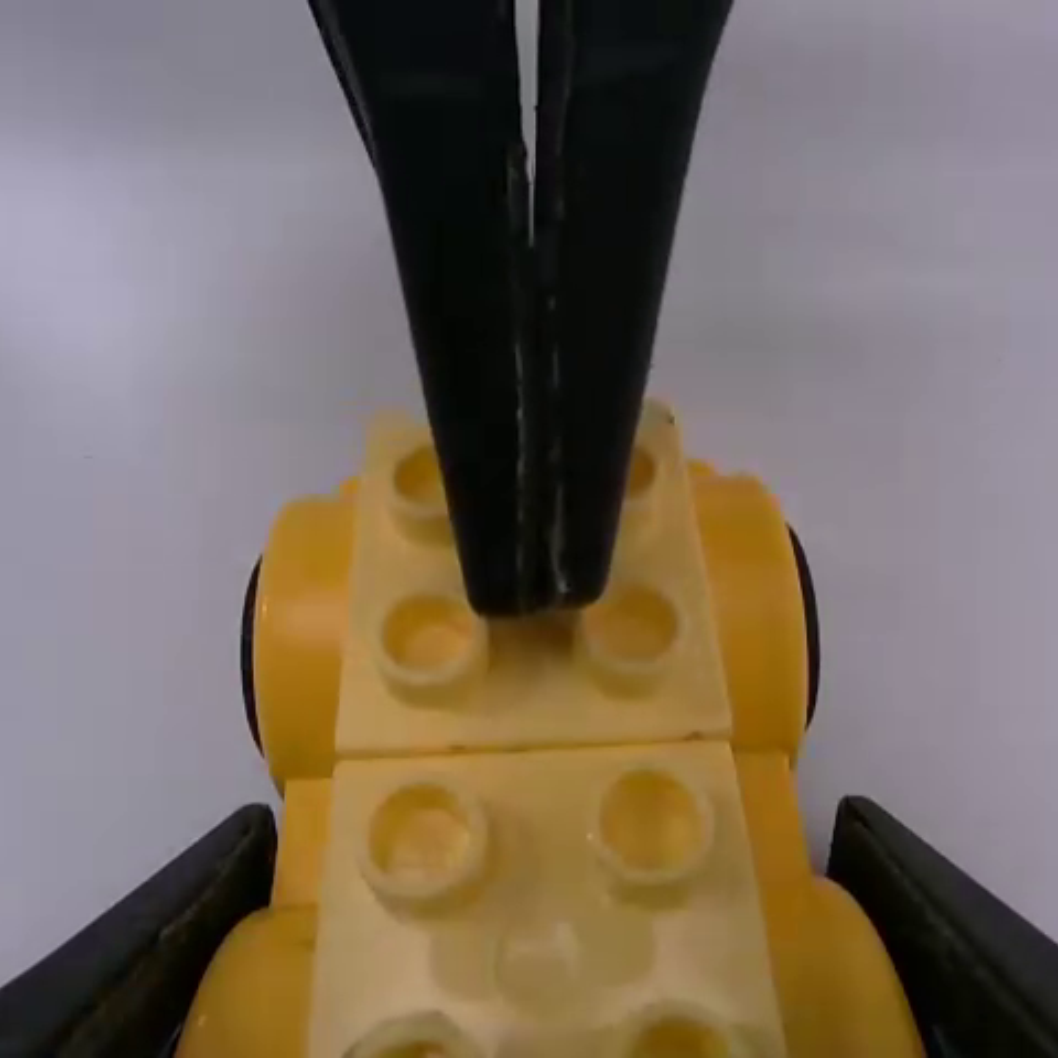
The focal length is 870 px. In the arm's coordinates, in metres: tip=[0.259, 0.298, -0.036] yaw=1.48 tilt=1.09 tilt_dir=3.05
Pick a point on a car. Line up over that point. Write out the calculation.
Car: pixel (532, 904)
Spot straight below the gripper: (560, 856)
Error right in the picture ≈ -0.002 m
Error up in the picture ≈ -0.013 m
Picture right, in the arm's axes = (cos(yaw), sin(yaw)) = (cos(1.48), sin(1.48)) = (0.091, 0.996)
Picture up, in the arm's axes = (-sin(yaw), cos(yaw)) = (-0.996, 0.091)
Move = error right × picture right + error up × picture up = -0.002 × (0.091, 0.996) + (-0.013) × (-0.996, 0.091) = (0.013, -0.003) m
Target = tip + move = (0.259, 0.298) + (0.013, -0.003) = (0.272, 0.295) m
Length of the move = √(0.013² + (-0.003)²) = 0.013 m
Already lined up (within 0.02 m)? 0.013 < 0.02, so yes
